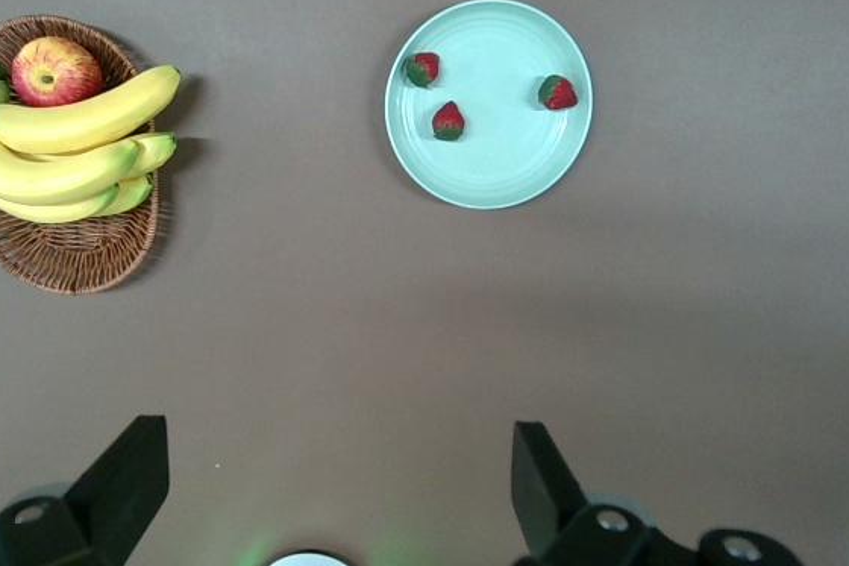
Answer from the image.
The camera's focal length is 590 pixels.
(1) If you measured both the pale mint-green plate at 494,164 and the red-yellow apple, which would turn out narrower?
Solution: red-yellow apple
(2) The brown wicker basket at 62,257 is the goal: which vertical direction on screen gets the red-yellow apple there?
Solution: down
(3) Which vertical direction in the frame gets the brown wicker basket at 62,257 over to the pale mint-green plate at 494,164?
Solution: up
